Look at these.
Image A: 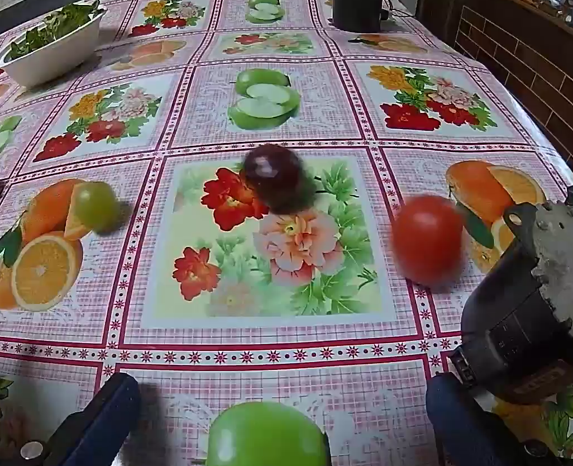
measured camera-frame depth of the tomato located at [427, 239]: 0.117 metres.
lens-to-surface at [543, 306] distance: 0.071 metres.
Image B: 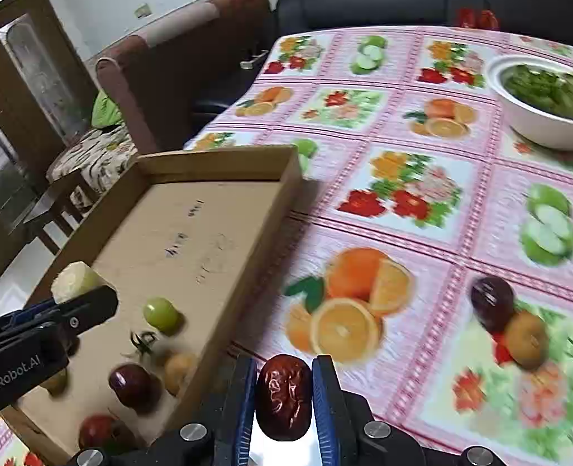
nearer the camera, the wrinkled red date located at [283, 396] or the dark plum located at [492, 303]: The wrinkled red date.
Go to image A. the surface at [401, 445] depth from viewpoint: 0.092 metres.
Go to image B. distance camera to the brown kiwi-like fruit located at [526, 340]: 0.140 metres.
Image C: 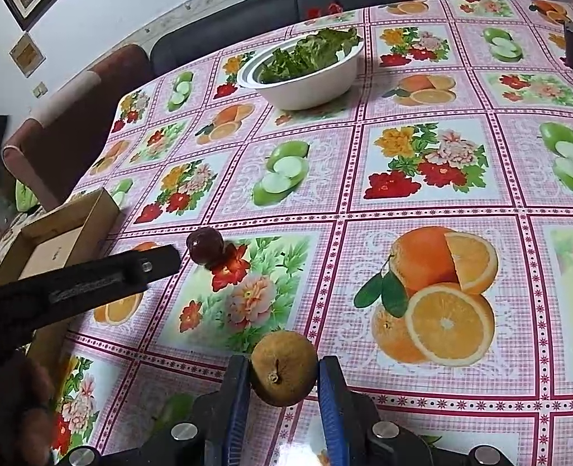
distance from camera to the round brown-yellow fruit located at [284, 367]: 0.105 metres.
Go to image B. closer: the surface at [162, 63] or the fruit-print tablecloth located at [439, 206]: The fruit-print tablecloth located at [439, 206].
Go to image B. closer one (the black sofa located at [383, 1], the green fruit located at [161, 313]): The green fruit.
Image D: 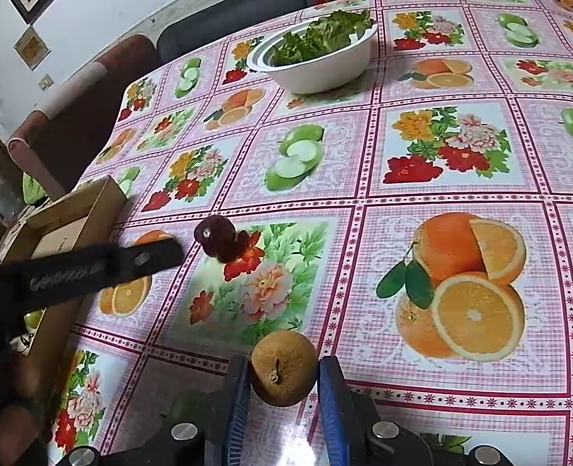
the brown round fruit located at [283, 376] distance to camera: 0.103 metres.
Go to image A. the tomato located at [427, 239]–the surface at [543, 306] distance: 0.052 metres.
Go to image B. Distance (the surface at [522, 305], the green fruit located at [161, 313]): 0.237 metres.
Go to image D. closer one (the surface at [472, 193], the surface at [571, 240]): The surface at [571, 240].
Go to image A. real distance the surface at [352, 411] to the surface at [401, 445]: 0.021 metres.
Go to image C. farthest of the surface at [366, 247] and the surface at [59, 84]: The surface at [59, 84].
